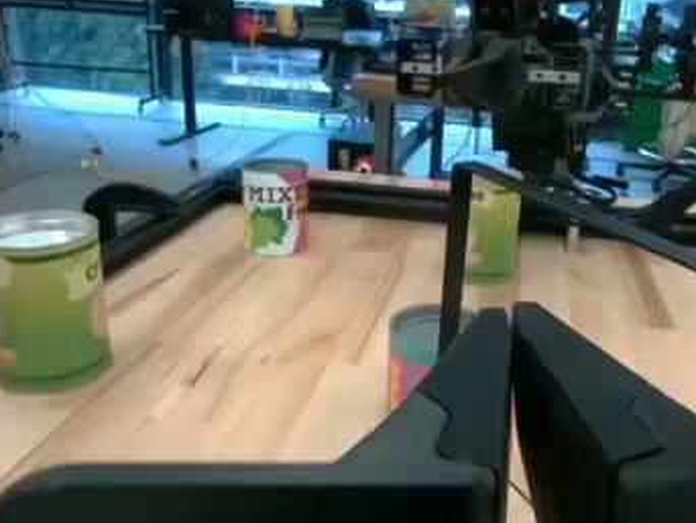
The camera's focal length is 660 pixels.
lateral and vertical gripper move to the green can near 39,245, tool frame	left 0.25 m, down 0.09 m
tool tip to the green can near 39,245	0.37 m
